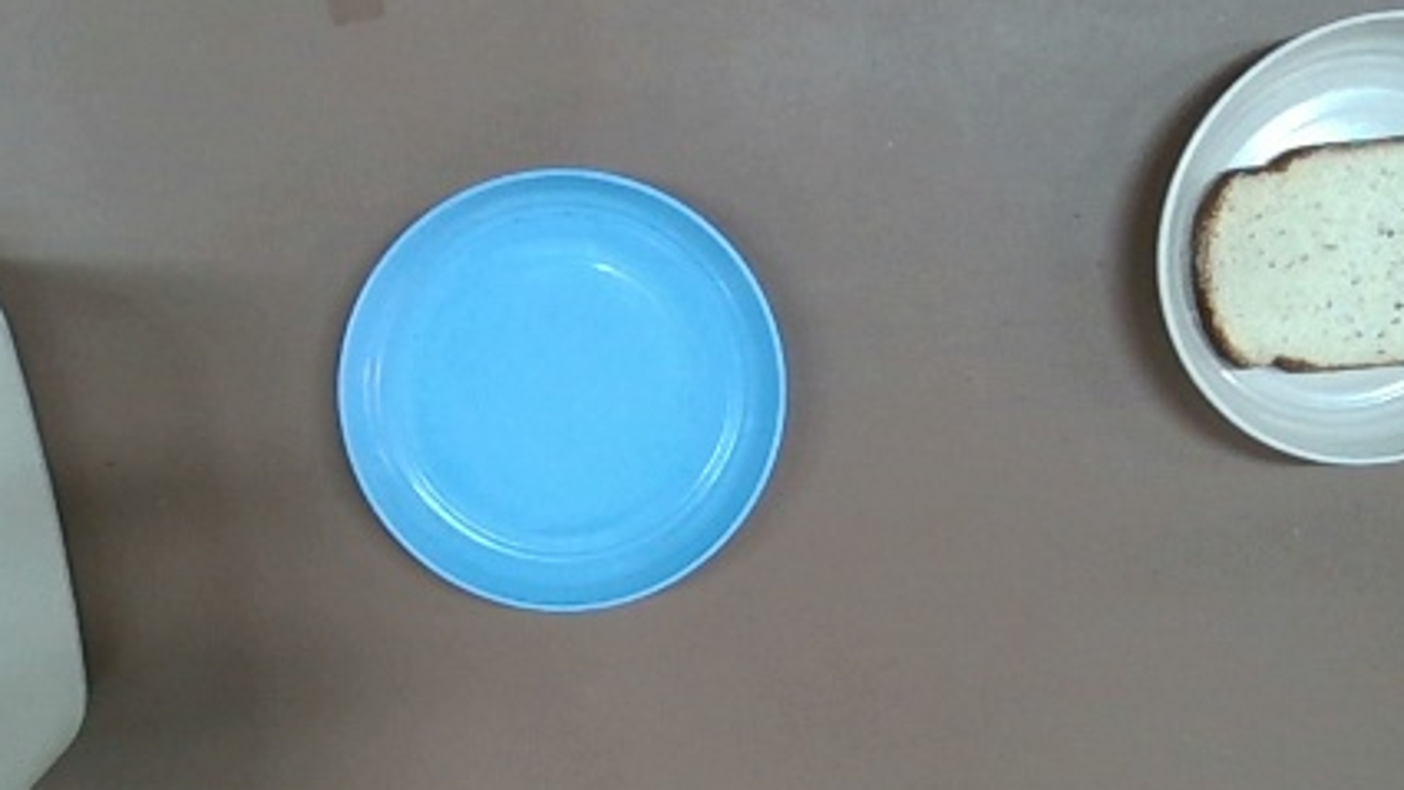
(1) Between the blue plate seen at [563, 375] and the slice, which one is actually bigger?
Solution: the blue plate
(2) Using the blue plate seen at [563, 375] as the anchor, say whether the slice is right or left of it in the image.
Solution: right
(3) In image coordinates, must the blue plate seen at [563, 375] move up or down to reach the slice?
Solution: up
